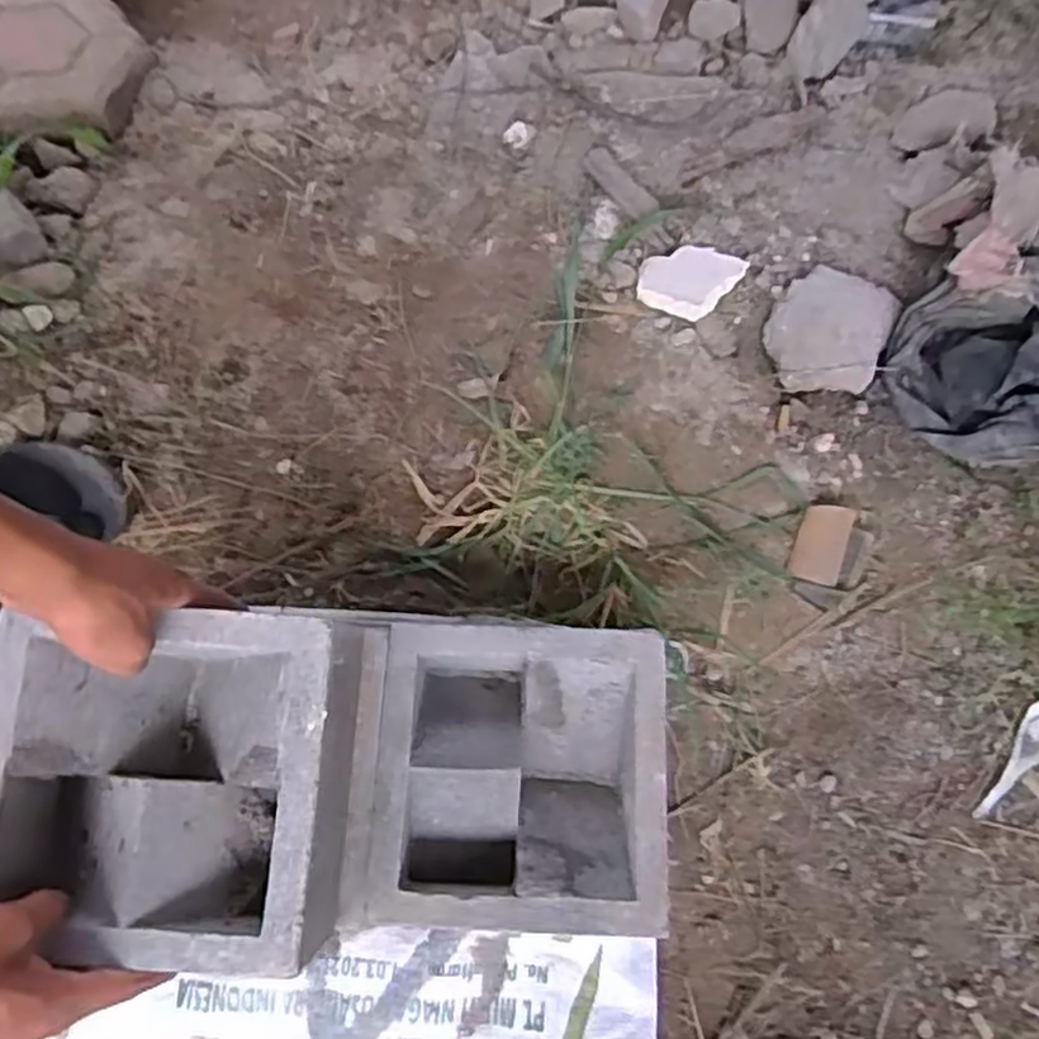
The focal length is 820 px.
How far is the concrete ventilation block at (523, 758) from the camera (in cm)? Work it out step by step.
Edges: (350, 777), (666, 777)
True span ≈ 23.2 cm
Span in the image = 666 − 350 = 316 px
Depth = focal length × true span / span in the image = 820 × 23.2 / 316 = 60.2 cm
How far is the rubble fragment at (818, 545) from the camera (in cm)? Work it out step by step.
Edges: (833, 505), (810, 583)
True span ≈ 7.0 cm
Span in the image = √((833 − 810)² + (583 − 505)²) = 81 px
Depth = focal length × true span / span in the image = 820 × 7.0 / 81 = 70.9 cm
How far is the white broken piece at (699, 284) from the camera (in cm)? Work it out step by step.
Edges: (637, 275), (745, 275)
True span ≈ 10.5 cm
Span in the image = 745 − 637 = 108 px
Depth = focal length × true span / span in the image = 820 × 10.5 / 108 = 79.7 cm
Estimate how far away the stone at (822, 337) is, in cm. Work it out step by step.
Edges: (841, 271), (792, 393)
True span ≈ 12.2 cm
Span in the image = √((841 − 792)² + (393 − 271)²) = 131 px
Depth = focal length × true span / span in the image = 820 × 12.2 / 131 = 76.4 cm
